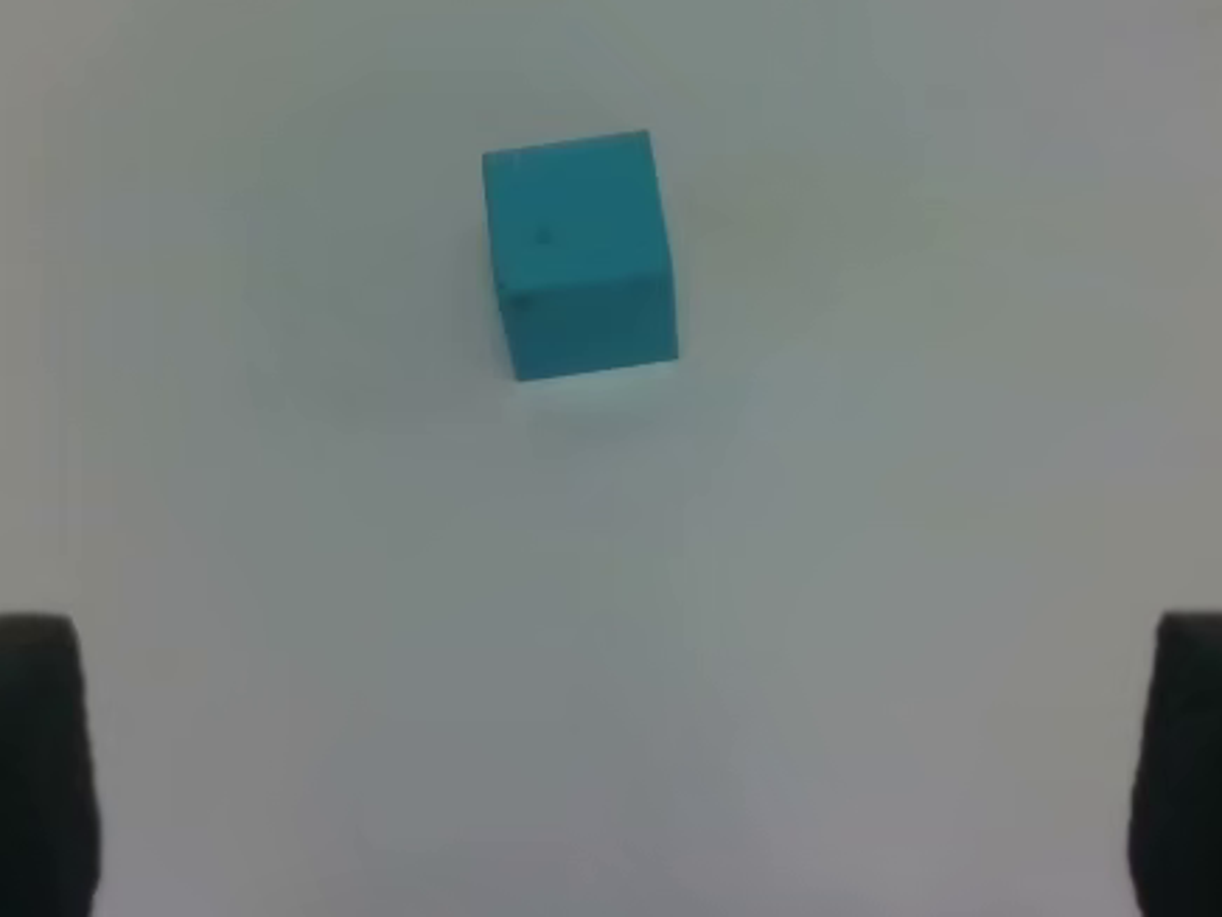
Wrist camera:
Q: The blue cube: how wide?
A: Roughly 3.9 centimetres
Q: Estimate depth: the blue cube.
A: Roughly 36.9 centimetres
